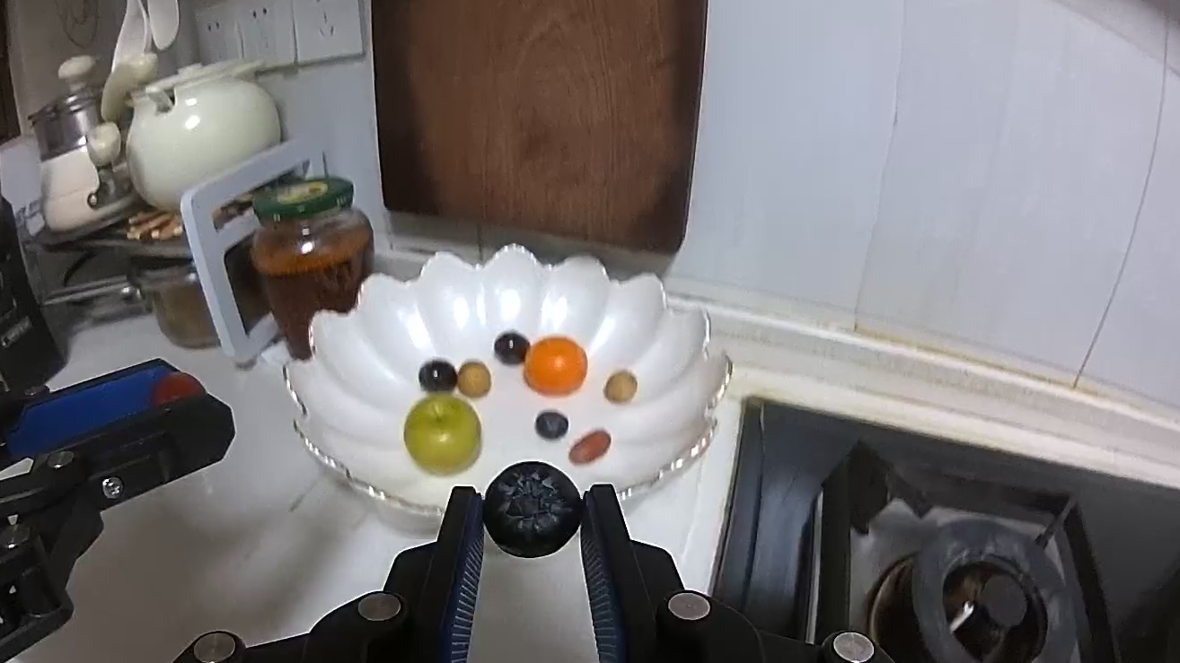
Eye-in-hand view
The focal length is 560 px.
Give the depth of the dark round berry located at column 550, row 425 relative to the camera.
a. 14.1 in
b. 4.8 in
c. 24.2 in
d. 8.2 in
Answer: a
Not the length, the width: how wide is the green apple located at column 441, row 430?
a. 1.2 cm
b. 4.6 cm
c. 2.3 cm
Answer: b
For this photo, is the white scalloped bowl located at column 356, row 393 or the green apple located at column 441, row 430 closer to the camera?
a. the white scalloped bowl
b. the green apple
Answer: b
